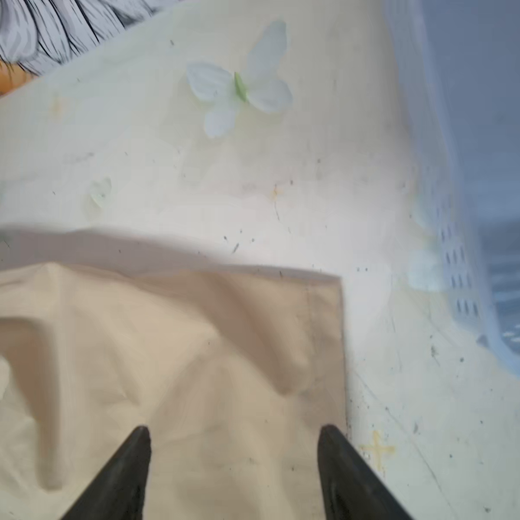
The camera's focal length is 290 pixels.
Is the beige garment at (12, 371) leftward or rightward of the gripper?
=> Left
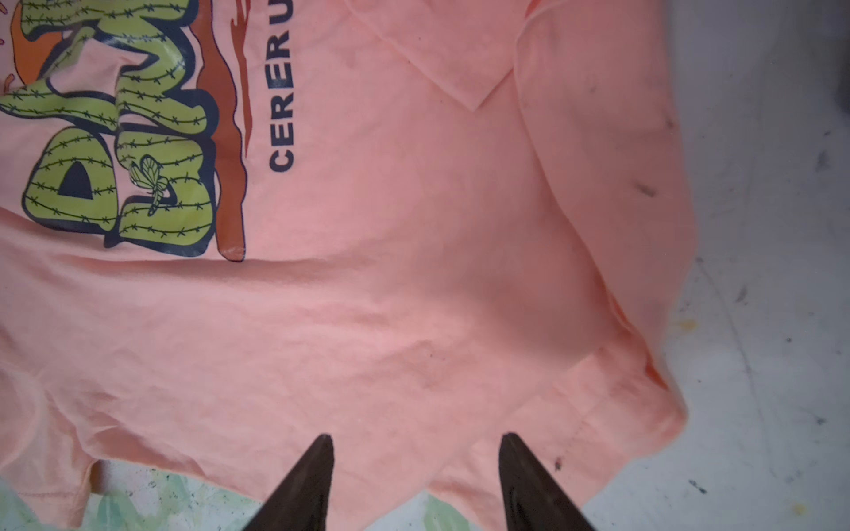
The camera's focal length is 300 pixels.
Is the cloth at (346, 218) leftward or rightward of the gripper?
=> Left
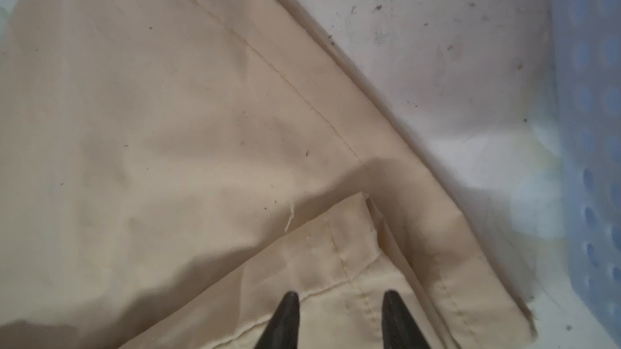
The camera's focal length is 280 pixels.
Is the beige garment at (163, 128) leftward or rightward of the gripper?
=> Left
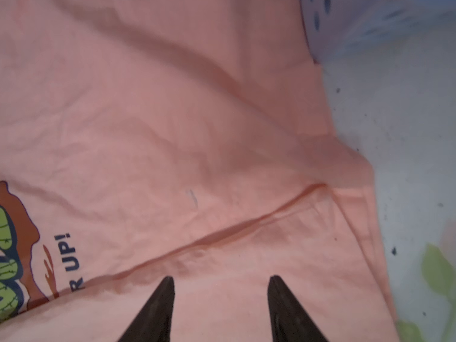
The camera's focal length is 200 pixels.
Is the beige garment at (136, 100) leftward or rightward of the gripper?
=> Left
